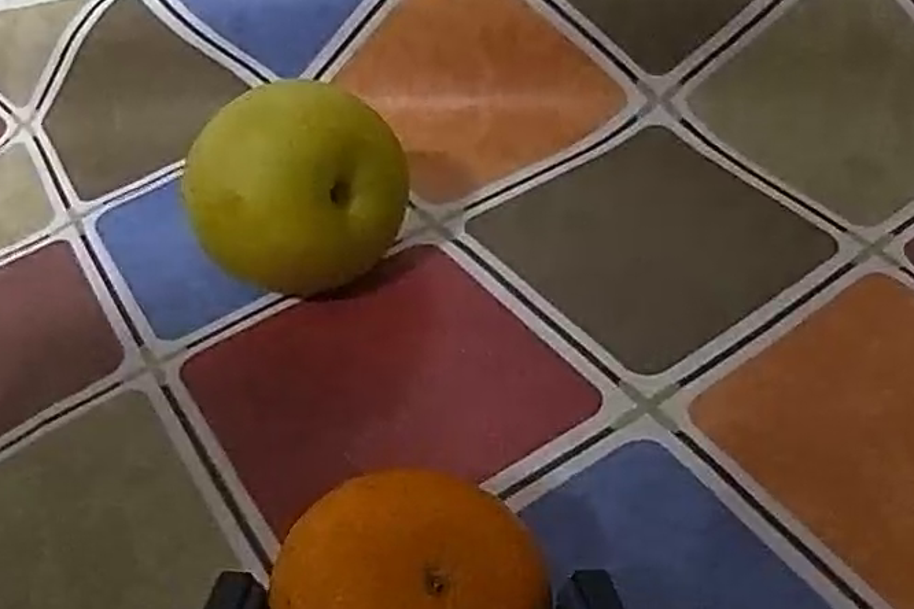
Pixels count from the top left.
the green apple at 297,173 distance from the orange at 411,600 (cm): 9.5
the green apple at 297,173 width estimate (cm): 4.9
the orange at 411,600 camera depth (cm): 10.5
